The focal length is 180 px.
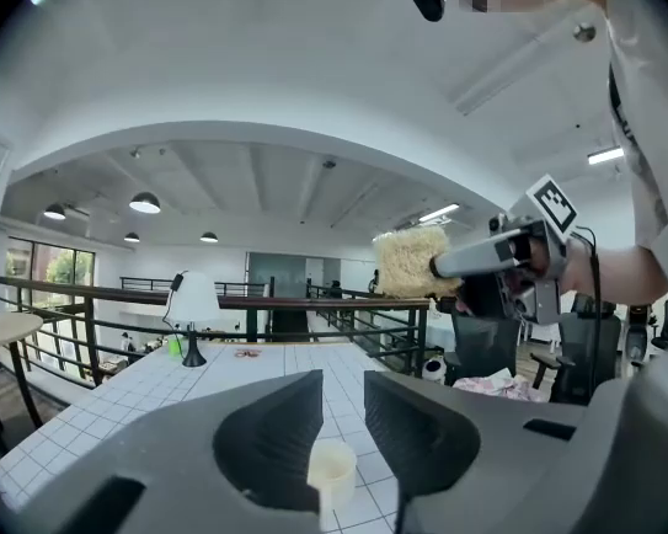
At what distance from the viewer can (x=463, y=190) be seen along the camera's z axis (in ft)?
5.53

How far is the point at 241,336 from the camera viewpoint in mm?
990

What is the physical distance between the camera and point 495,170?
188.3 cm

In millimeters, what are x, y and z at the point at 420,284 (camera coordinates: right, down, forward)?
(82, 16, 165)

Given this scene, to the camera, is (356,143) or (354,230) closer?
(356,143)

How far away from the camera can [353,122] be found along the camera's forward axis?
1.29 m

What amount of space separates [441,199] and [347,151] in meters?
3.69

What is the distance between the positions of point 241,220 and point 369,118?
5177 millimetres

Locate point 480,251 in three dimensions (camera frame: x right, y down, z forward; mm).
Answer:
(136, -16, 145)

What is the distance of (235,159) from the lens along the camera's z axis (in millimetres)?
3320

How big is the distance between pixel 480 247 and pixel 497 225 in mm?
82

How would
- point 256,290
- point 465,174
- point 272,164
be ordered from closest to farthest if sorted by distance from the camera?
point 465,174, point 272,164, point 256,290

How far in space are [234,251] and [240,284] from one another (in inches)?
41.78

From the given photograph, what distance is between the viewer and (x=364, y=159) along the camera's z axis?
1450 mm

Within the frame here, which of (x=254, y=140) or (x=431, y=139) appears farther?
(x=431, y=139)

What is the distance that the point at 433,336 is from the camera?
1467 mm

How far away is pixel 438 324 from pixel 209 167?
494.5 centimetres

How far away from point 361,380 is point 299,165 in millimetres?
4011

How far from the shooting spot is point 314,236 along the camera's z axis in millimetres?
5983

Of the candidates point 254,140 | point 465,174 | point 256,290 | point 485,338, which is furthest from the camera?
point 256,290

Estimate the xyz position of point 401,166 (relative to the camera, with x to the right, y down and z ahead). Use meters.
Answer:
(0.588, -0.901, 1.493)

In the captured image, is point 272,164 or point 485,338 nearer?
point 485,338

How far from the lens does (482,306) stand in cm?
17.8
